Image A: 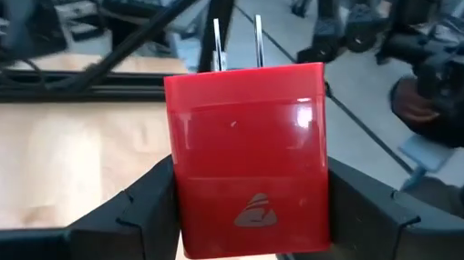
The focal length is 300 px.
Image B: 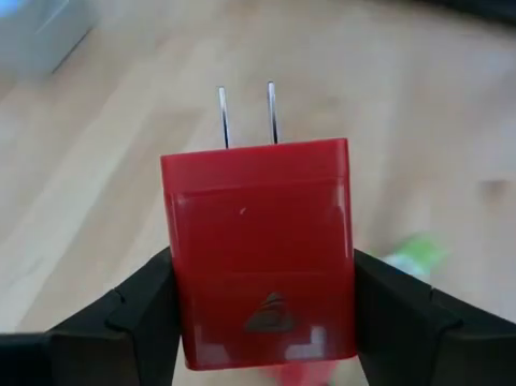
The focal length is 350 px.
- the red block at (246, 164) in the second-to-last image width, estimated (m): 0.044
